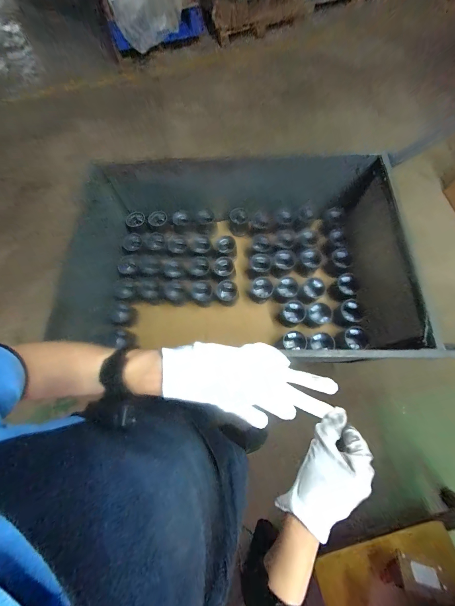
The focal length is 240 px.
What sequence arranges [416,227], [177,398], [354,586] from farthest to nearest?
[416,227] → [354,586] → [177,398]

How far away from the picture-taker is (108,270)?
1.082 m

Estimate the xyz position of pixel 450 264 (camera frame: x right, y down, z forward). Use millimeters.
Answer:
(1527, -272, 1649)

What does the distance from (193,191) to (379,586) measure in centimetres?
163.2

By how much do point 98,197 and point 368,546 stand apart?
175.1 centimetres

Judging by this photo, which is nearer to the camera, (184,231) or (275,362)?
(275,362)

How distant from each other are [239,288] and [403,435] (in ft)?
5.386

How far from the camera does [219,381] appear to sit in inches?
13.48

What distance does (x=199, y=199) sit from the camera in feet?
3.726

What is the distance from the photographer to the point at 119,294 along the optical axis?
1.087 meters

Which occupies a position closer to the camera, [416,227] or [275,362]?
[275,362]

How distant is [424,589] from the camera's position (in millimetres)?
790

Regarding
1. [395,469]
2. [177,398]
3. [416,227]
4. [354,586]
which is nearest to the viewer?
[177,398]

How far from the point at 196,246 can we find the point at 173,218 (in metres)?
0.200

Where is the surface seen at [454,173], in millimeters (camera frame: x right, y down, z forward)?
(1514, -872, 1579)

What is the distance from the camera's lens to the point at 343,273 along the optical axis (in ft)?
3.382

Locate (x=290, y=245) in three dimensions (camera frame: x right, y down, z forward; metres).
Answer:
(0.285, -0.262, 1.086)

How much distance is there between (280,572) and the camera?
10.37 inches

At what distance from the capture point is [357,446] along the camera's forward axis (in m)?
0.301

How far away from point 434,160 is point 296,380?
85.70 inches

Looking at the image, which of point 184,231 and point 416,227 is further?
point 416,227

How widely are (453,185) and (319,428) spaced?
2.142 meters

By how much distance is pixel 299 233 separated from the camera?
1.107 meters
